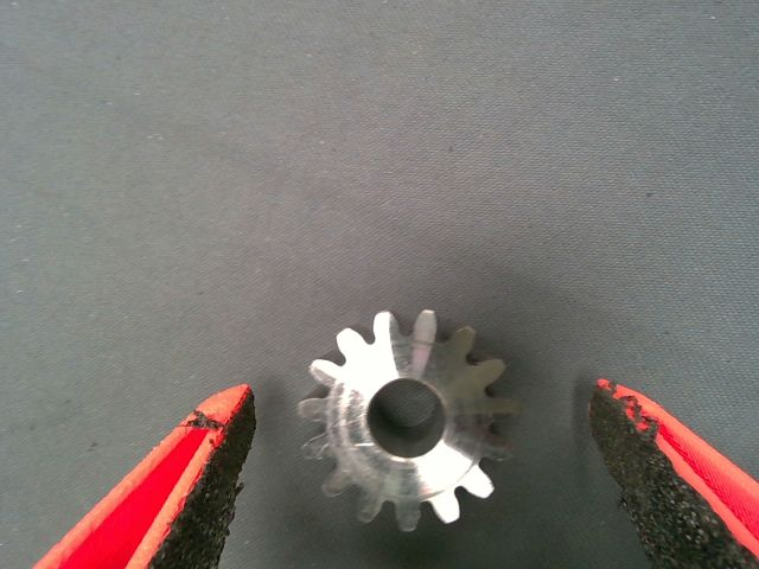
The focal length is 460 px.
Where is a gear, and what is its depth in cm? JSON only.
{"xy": [388, 477], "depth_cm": 8.7}
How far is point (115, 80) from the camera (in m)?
0.117
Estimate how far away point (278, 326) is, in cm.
11.1
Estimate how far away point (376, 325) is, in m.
0.095
